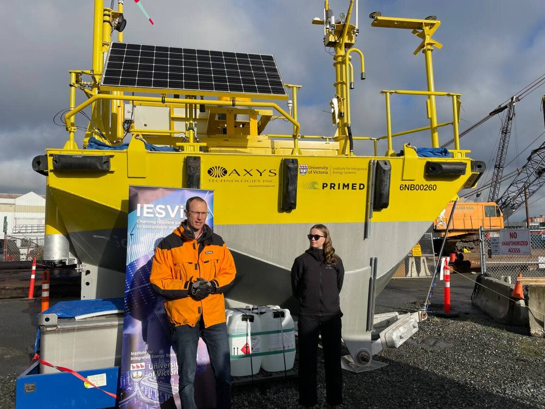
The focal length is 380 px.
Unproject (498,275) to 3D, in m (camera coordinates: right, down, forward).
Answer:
(4.85, 1.52, 8.09)

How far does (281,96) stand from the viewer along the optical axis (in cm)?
446

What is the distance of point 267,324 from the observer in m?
3.97

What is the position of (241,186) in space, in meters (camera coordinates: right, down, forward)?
(-0.35, -0.20, 4.18)

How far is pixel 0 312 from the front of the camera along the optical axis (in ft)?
25.8

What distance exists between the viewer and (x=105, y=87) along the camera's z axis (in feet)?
13.3

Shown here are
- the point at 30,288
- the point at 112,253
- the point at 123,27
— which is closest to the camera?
the point at 112,253

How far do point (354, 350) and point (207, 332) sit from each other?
2.23 m

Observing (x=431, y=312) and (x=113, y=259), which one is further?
(x=431, y=312)

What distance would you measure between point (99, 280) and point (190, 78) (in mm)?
2698

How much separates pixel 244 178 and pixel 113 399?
2429mm

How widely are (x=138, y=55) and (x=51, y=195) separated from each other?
2088 millimetres

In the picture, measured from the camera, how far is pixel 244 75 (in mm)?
4852

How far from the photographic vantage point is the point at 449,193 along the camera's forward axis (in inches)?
191

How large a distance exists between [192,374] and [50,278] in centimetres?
828

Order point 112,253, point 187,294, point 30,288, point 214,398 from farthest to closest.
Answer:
point 30,288 → point 112,253 → point 214,398 → point 187,294

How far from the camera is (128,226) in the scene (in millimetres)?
3590

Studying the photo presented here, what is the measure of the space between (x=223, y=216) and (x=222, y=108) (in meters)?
1.94

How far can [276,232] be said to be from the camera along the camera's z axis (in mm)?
4363

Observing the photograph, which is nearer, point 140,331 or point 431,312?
point 140,331

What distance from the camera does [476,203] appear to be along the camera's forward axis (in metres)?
21.2

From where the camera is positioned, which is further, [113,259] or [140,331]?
[113,259]

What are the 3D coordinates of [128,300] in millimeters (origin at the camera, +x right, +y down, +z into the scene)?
(-1311, 868, 3430)
